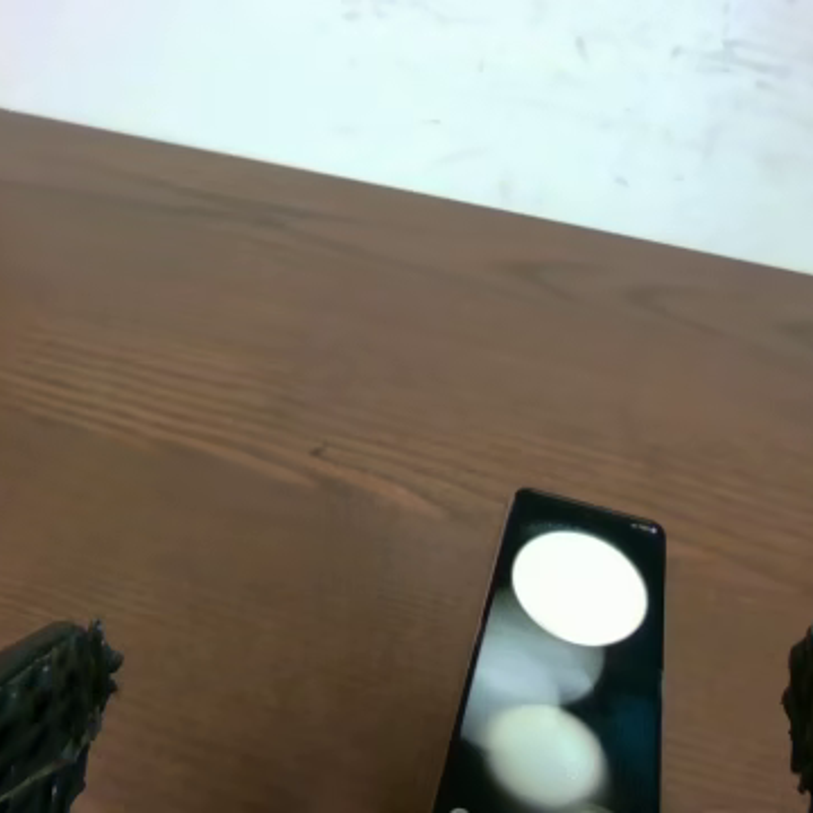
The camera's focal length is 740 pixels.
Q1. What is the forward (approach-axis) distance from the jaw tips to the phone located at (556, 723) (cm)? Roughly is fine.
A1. To be level with the phone located at (556, 723), the gripper must still advance 11 cm.

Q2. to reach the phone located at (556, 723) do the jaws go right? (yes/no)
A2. Yes.

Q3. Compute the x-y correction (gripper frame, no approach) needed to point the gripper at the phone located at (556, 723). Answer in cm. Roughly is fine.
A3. The alignment correction needed for the phone located at (556, 723) in the gripper's own frame is 4 cm to the right and 13 cm down.

